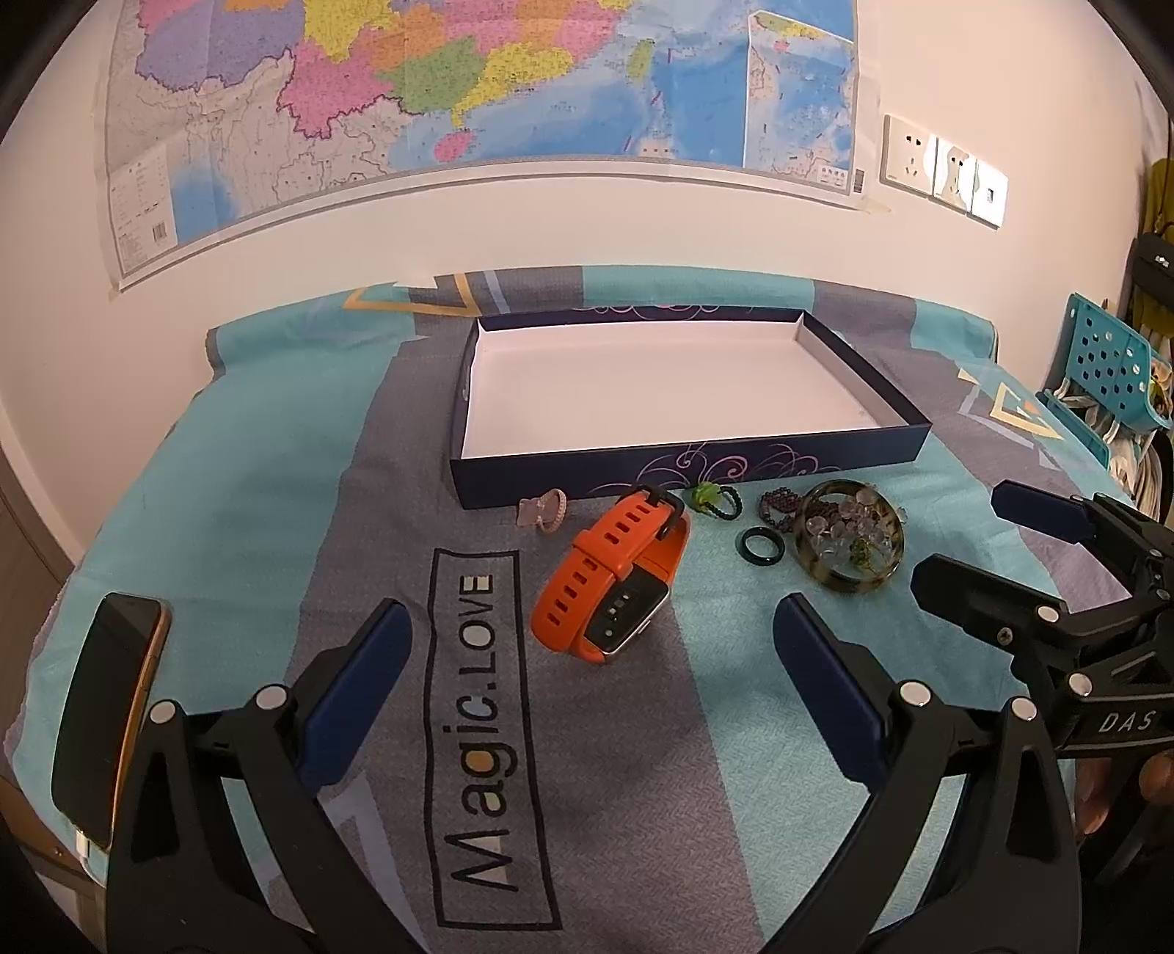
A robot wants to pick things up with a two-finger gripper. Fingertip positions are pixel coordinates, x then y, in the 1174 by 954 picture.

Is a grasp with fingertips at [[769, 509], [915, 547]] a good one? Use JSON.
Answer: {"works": true}

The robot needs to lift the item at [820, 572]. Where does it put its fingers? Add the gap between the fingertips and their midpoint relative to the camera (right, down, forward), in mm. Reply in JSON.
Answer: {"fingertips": [[780, 498], [911, 582]], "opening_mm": 84, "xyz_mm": [129, 34, 200]}

